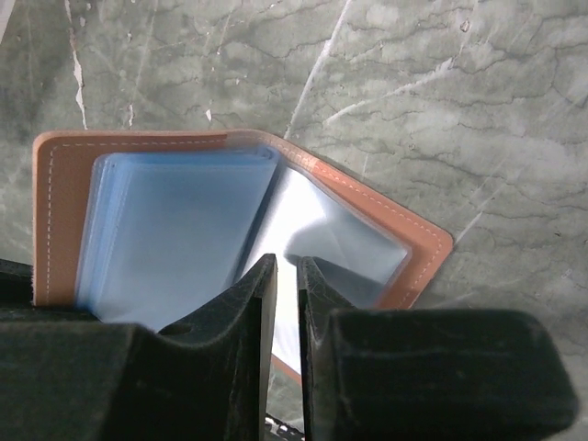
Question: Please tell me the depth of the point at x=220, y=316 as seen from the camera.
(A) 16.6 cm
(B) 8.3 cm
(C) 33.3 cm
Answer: B

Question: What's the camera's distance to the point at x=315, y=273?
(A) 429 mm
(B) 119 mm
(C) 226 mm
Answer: B

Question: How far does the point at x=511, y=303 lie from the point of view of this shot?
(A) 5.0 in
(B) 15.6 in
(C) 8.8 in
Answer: A

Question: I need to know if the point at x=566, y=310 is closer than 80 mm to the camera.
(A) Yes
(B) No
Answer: B

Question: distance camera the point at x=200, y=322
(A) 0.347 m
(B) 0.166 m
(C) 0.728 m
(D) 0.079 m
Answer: D

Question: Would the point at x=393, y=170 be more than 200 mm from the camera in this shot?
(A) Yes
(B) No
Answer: B

